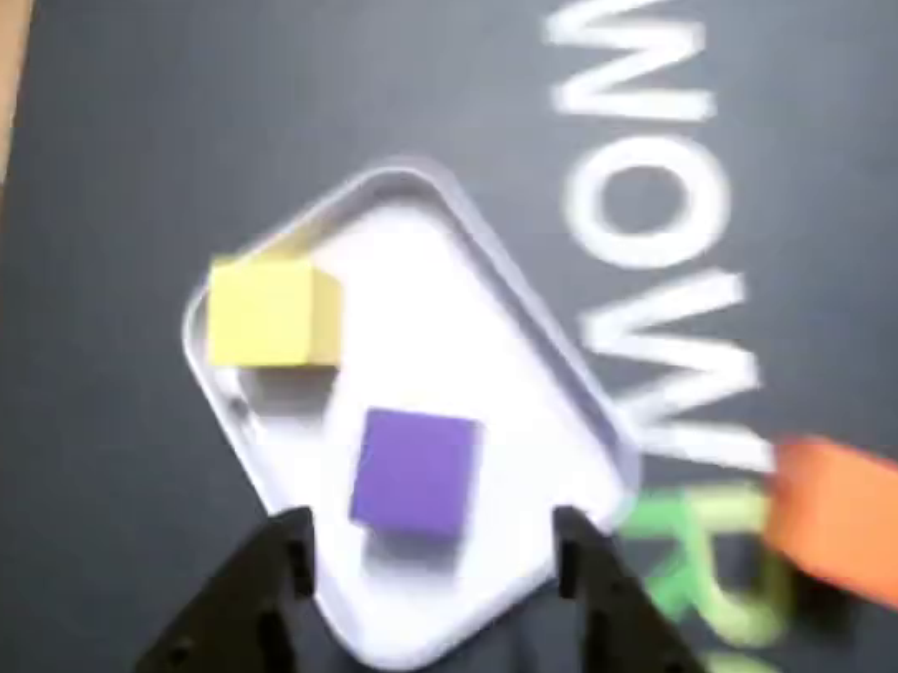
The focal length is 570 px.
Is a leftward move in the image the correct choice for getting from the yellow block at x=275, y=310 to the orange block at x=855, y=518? no
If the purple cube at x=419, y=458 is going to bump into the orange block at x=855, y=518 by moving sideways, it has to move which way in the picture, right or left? right
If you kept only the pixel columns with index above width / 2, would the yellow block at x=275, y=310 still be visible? no
